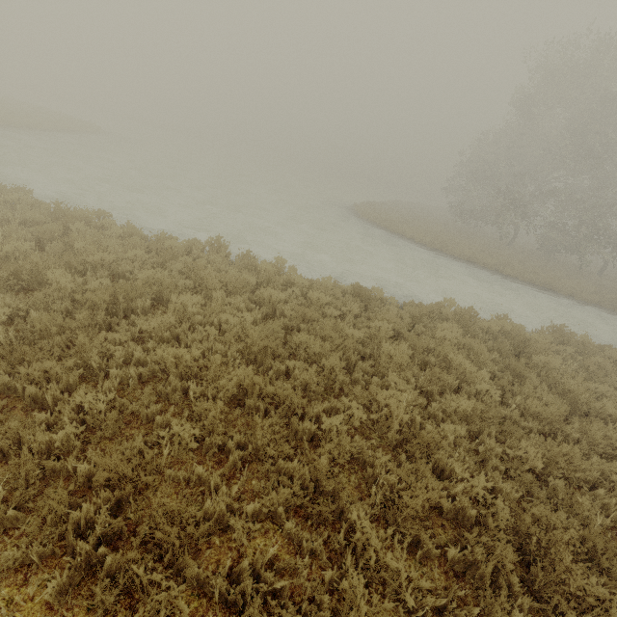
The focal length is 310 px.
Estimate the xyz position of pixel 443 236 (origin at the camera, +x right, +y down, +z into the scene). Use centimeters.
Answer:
(1051, -557, 2394)

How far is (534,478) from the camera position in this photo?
4812 millimetres

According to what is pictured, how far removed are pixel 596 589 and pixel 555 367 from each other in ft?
19.9

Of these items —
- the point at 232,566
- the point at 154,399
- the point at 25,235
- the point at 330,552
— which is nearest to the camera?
the point at 232,566

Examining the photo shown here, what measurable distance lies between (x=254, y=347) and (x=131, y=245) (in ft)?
18.4

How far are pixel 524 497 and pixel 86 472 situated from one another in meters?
6.00

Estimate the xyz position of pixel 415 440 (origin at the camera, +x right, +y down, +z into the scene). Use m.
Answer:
(1.69, 2.09, 4.91)

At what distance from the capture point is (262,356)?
5.89 meters

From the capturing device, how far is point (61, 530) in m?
3.05

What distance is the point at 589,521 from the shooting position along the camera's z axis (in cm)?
426

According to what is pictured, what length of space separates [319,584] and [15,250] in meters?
8.19

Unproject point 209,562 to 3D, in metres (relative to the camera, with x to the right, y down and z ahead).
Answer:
(-1.02, 2.61, 3.17)

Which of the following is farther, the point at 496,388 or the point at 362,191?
the point at 362,191

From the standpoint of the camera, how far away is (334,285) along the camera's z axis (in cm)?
1006

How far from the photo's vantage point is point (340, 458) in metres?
4.23

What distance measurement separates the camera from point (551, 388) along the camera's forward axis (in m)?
7.89

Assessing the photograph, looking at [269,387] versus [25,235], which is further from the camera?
[25,235]

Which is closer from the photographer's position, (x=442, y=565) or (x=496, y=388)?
(x=442, y=565)

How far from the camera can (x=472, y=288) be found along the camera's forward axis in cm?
1584

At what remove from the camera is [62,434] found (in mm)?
3594

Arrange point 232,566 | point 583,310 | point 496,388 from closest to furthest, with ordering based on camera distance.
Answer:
point 232,566 → point 496,388 → point 583,310

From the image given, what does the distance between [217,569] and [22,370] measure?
3.41 meters
